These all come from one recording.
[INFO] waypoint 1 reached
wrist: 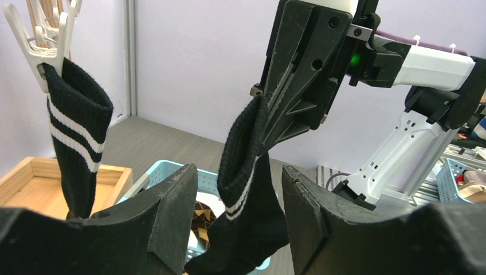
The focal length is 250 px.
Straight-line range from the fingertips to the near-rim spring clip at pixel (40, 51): 14 cm.
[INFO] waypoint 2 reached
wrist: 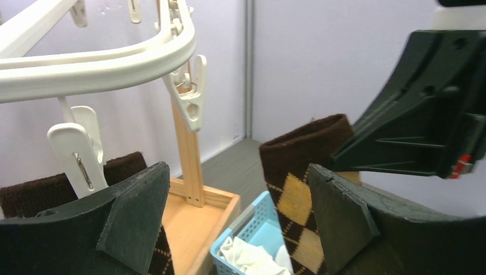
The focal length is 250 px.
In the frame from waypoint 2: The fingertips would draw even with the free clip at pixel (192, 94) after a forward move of 5 cm.
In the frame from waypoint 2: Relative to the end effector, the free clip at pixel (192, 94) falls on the left.
